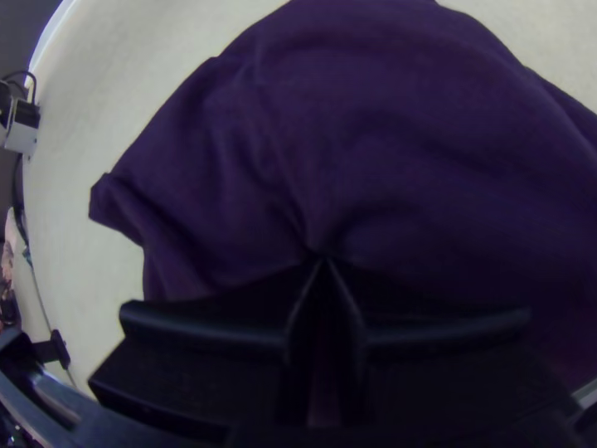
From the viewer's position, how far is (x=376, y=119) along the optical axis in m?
0.09

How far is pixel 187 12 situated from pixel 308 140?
18.2cm

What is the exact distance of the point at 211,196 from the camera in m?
0.11

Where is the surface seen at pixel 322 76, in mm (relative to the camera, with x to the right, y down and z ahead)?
(8, -57, 99)

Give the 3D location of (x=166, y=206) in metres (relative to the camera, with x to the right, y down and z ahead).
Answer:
(-0.057, -0.006, 0.114)

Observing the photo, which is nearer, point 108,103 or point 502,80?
point 502,80

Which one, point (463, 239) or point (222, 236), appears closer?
point (463, 239)

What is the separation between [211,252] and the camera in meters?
0.11

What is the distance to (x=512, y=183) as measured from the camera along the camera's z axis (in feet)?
0.27

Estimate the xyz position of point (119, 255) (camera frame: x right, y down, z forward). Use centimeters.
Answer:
(-13.5, 2.7, 18.4)

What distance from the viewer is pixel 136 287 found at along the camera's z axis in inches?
6.95

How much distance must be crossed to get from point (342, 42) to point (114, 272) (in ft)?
0.71

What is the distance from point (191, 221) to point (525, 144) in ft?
0.44

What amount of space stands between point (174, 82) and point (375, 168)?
0.514 feet

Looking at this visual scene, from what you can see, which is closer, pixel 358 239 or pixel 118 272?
pixel 358 239

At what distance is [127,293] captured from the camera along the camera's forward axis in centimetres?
18.1

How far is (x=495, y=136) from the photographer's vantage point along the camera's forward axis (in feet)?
0.27

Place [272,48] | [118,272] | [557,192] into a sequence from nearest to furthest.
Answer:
[557,192] → [272,48] → [118,272]

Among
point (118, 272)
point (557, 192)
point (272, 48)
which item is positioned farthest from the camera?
point (118, 272)

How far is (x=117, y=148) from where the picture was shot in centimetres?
18.9

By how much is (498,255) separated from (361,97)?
0.258 feet

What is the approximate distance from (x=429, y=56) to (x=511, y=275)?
9.1 cm

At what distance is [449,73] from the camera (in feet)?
0.28
